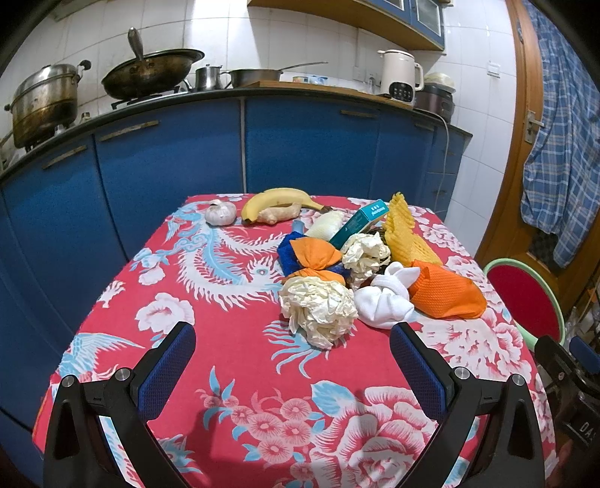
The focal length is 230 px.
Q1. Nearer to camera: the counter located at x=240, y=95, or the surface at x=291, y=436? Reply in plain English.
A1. The counter located at x=240, y=95 and the surface at x=291, y=436 differ in depth, and the closer of them is the surface at x=291, y=436.

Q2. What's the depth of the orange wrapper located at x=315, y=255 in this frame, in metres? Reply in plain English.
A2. From the lens, the orange wrapper located at x=315, y=255 is about 0.237 m away.

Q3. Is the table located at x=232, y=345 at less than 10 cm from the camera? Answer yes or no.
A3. no

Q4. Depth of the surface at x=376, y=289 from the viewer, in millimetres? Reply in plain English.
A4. The range from the camera to the surface at x=376, y=289 is 216 mm.

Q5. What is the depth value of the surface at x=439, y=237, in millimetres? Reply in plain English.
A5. The estimated depth of the surface at x=439, y=237 from the camera is 376 mm.

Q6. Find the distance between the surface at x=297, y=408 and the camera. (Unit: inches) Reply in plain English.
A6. The surface at x=297, y=408 appears at a camera distance of 5.9 in.

